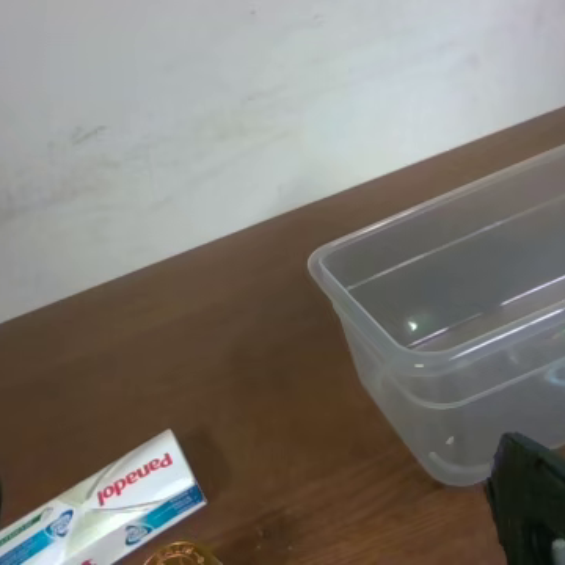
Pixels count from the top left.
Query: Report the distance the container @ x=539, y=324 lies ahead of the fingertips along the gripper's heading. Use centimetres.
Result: 11.0
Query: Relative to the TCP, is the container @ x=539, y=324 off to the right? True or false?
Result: True
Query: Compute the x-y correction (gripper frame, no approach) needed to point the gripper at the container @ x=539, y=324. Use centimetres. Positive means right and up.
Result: (12.0, -3.4)
